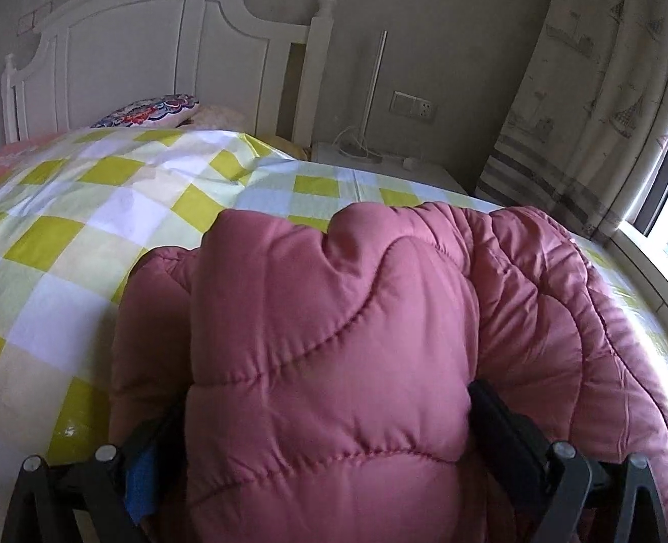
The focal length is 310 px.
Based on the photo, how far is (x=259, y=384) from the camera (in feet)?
0.238

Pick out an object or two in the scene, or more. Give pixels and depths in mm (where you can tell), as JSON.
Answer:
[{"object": "white bedside table", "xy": [386, 163], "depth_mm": 1077}, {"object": "white headboard", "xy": [133, 56]}, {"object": "pink quilted puffer coat", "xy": [336, 351], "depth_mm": 79}, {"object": "patterned pillow", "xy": [148, 112], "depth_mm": 700}, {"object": "curtain", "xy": [598, 102]}, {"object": "yellow-and-white checked bed cover", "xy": [46, 249]}]

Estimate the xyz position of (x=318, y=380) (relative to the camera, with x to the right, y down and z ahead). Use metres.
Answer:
(-0.004, 0.027, 0.075)

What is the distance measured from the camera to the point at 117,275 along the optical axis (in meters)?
0.183

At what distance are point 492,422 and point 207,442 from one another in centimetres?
8.4

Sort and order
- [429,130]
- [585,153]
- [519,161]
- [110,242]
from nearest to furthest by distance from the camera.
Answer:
[110,242], [585,153], [519,161], [429,130]

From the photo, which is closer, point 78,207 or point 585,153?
point 78,207

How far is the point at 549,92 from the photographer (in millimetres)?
717

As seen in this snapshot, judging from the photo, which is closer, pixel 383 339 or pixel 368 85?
pixel 383 339

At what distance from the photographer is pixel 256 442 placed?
64 millimetres

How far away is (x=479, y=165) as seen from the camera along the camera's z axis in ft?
4.048

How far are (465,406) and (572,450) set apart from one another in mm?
41

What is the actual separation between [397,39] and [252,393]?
1233 mm

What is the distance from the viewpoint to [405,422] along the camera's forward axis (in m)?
0.076

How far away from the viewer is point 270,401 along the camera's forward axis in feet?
0.230

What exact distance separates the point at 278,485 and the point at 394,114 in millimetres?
1251

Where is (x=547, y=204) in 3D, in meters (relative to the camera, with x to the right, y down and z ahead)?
(0.678, -0.231, 0.816)

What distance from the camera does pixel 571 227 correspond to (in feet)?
2.361
